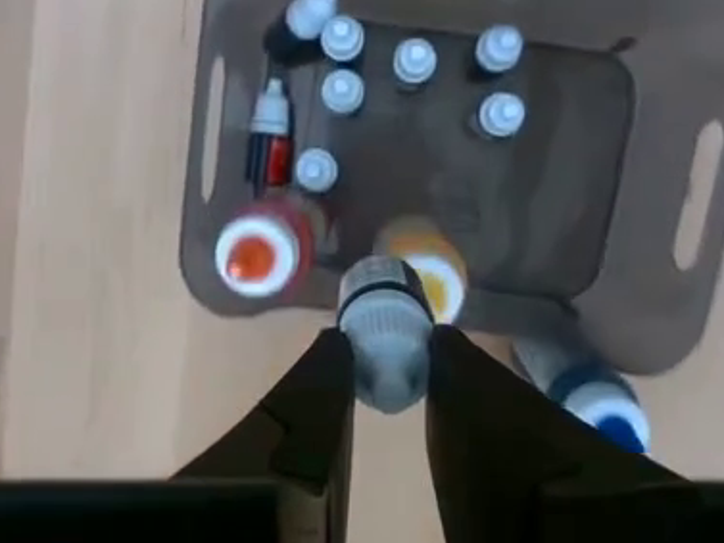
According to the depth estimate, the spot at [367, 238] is 30.9 centimetres from the camera.
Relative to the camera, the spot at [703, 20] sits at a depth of 29.1 centimetres.
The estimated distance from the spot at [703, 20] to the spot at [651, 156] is 6.6 centimetres.
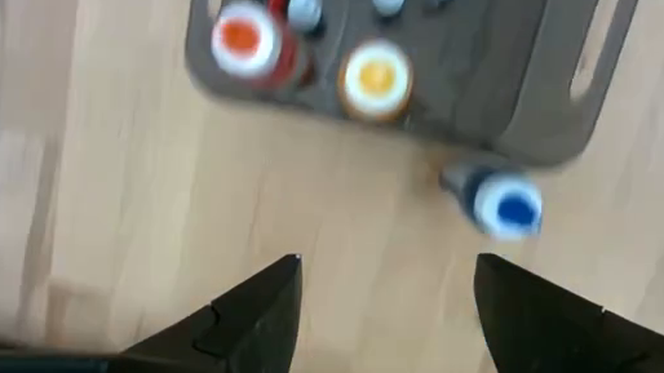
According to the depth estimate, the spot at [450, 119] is 27.7 centimetres from the camera.
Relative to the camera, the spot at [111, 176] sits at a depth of 28.8 centimetres.
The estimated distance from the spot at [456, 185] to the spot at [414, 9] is 11.9 centimetres.
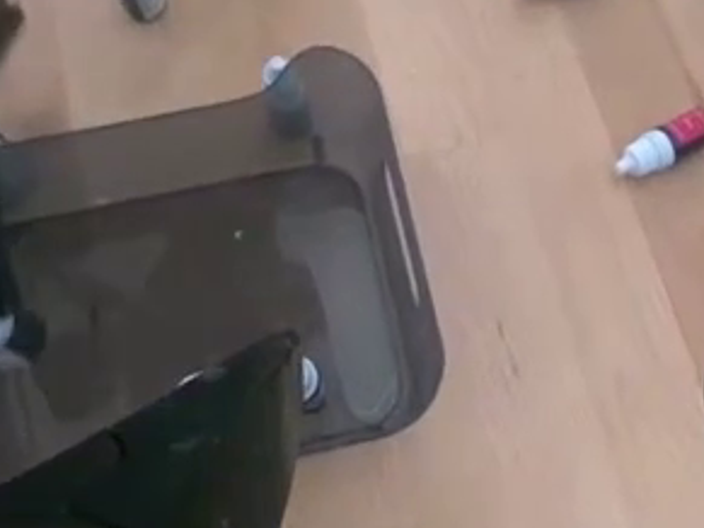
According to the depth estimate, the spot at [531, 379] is 32.3 centimetres from the camera.
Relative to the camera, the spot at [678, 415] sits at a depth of 31.4 centimetres.
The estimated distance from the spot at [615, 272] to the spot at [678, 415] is 6.6 centimetres.
